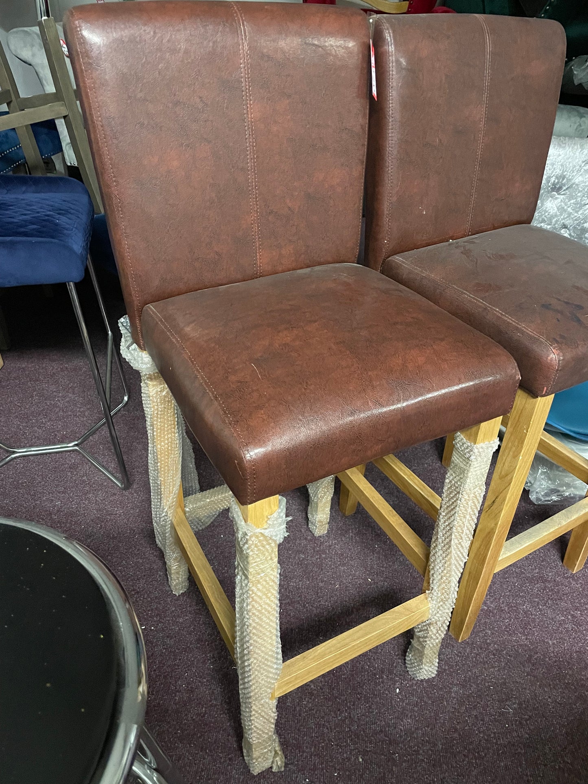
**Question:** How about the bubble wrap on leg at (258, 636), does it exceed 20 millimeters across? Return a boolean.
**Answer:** true

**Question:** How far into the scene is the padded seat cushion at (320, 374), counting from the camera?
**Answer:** 910 millimeters

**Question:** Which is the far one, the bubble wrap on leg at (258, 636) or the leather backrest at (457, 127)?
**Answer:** the leather backrest

